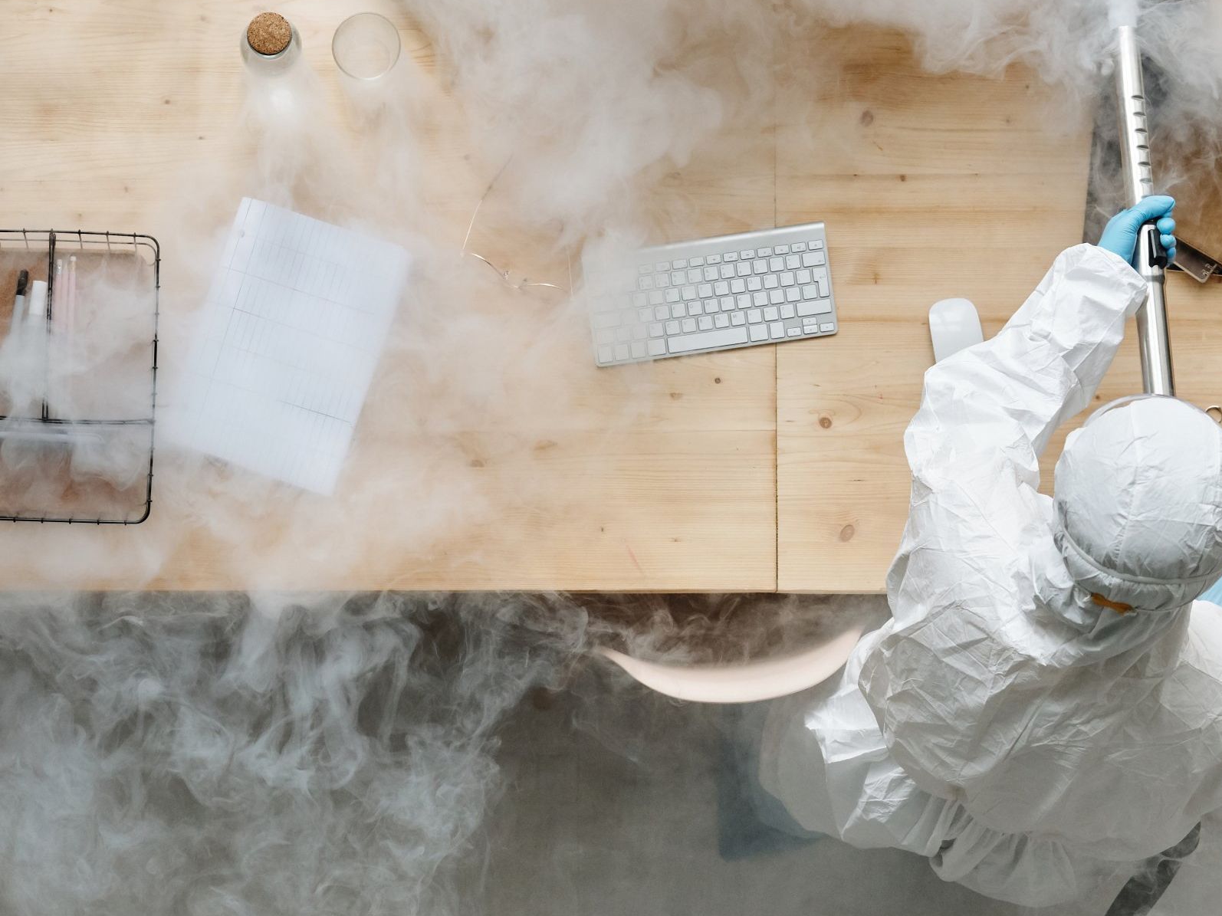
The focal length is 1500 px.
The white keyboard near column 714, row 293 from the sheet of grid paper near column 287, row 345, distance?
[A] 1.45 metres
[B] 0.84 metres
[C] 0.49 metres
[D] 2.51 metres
C

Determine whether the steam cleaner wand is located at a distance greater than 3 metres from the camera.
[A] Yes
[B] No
B

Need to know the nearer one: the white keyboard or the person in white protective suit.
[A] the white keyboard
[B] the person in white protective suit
B

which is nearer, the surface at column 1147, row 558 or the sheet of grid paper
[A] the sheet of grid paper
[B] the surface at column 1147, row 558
B

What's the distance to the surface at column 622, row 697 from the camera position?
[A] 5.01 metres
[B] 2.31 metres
B

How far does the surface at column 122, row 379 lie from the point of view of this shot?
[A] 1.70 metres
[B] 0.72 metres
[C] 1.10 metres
A

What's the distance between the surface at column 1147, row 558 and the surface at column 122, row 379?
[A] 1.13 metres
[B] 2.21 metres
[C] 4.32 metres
A

